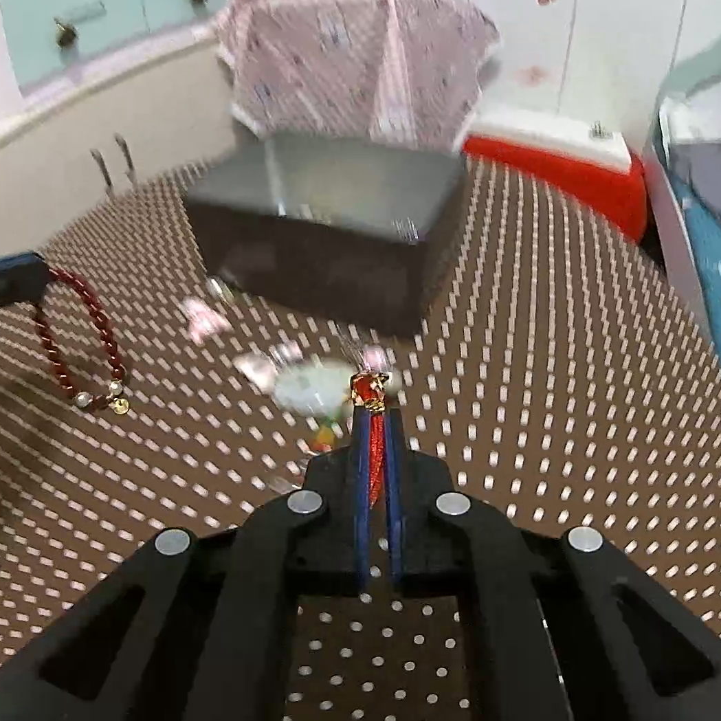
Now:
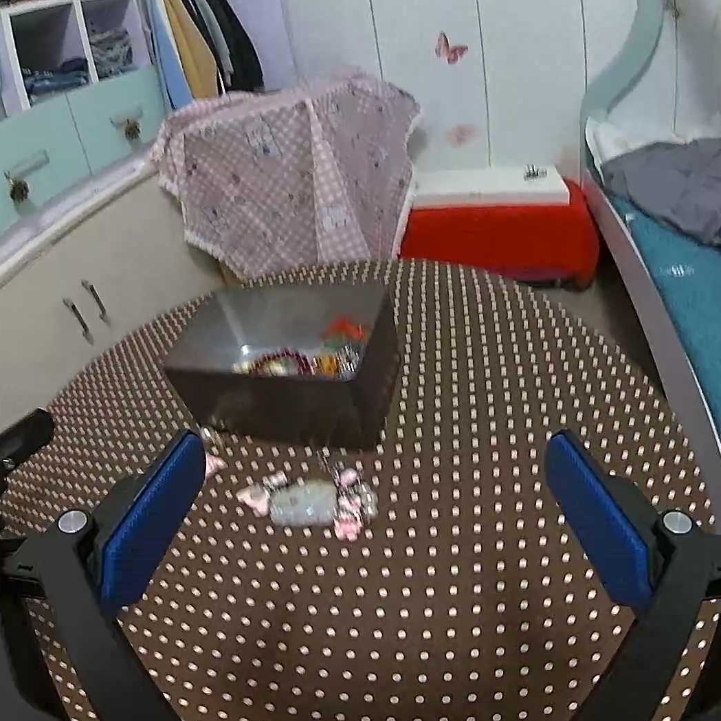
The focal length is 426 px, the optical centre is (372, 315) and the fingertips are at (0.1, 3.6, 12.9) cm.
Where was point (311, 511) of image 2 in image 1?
[321, 399]
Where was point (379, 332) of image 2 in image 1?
[445, 209]
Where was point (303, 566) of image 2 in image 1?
[298, 465]
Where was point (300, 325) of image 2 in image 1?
[351, 184]
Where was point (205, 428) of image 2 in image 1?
[214, 280]
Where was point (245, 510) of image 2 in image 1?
[242, 382]
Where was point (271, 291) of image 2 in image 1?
[324, 143]
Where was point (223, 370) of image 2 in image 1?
[255, 209]
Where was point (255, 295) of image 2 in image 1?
[304, 143]
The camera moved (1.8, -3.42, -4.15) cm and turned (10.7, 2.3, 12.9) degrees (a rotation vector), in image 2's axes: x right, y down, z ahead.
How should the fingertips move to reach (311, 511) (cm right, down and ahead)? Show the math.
In image 1: (321, 399)
Lens distortion: too large to triangulate
Estimated depth: about 22.0 cm
Right of the camera: about -3.5 cm
Down from the camera: about 11.1 cm
From the fingertips = (right, down, depth) - fingertips = (-3.5, 11.1, 22.0) - (0.1, 3.6, 12.9) = (-3.6, 7.5, 9.1) cm
Is that point where the fingertips would close? no
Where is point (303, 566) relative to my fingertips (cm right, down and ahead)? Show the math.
In image 1: (298, 465)
Lens distortion: too large to triangulate
Estimated depth: about 20.1 cm
Right of the camera: about -3.8 cm
Down from the camera: about 13.7 cm
From the fingertips = (right, down, depth) - fingertips = (-3.8, 13.7, 20.1) - (0.1, 3.6, 12.9) = (-3.9, 10.1, 7.2) cm
Is that point where the fingertips would close? no
